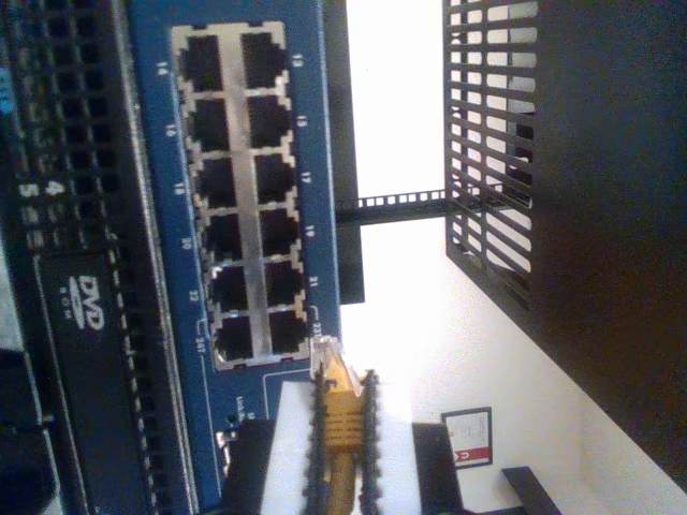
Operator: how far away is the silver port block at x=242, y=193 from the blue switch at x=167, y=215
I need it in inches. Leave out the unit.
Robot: 0.7
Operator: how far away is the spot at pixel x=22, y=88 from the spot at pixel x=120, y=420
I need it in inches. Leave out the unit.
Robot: 3.2
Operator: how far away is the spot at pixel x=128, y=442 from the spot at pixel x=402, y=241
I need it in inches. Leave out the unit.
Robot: 105.8
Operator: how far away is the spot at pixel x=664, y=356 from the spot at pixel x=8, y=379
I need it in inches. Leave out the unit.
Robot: 10.4
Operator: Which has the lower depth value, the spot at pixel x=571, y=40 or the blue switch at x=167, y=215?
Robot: blue switch at x=167, y=215
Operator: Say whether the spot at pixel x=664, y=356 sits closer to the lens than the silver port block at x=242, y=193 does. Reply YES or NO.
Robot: NO
